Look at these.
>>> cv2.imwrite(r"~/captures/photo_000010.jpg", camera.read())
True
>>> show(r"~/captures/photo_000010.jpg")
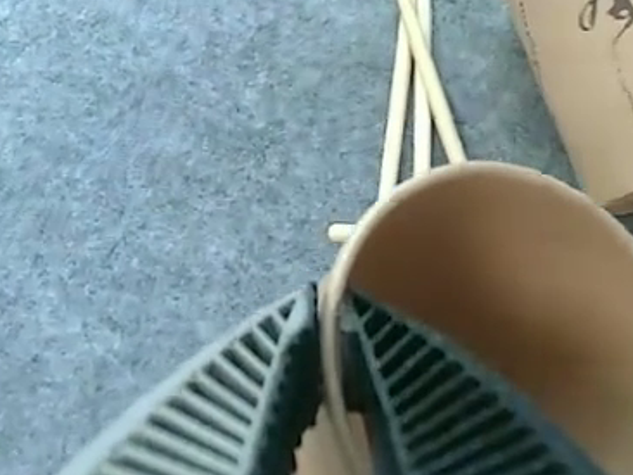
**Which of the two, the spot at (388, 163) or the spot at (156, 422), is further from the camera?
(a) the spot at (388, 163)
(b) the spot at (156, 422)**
a

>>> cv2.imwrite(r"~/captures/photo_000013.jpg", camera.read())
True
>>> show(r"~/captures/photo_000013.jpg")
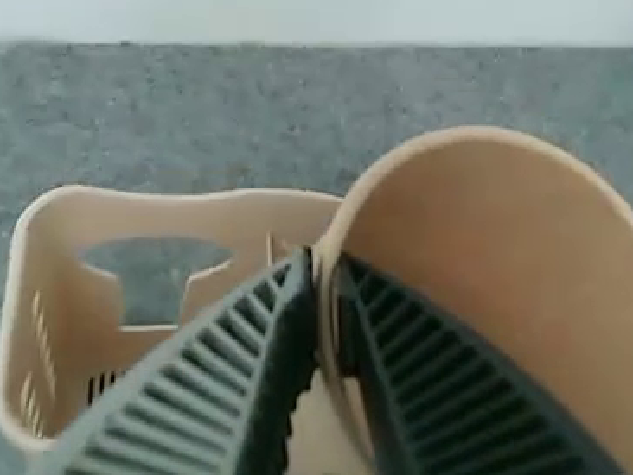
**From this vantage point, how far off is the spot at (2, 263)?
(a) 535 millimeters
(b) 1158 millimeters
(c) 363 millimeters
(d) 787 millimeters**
c

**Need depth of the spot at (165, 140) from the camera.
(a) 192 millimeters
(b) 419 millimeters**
b

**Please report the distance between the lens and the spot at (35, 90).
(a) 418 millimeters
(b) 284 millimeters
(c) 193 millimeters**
a

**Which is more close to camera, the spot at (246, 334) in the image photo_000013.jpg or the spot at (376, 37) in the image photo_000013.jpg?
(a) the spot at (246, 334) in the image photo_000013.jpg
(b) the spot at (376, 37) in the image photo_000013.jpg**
a

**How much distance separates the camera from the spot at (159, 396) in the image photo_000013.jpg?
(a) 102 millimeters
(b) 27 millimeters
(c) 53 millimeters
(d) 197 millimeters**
a

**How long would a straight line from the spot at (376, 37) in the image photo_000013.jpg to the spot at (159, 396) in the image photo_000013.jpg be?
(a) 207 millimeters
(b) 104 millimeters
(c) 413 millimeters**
c

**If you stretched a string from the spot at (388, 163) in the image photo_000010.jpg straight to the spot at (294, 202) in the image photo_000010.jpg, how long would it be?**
30 millimeters

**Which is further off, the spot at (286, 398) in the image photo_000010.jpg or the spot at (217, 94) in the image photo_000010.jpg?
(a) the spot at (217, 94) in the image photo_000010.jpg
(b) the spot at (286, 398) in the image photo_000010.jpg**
a

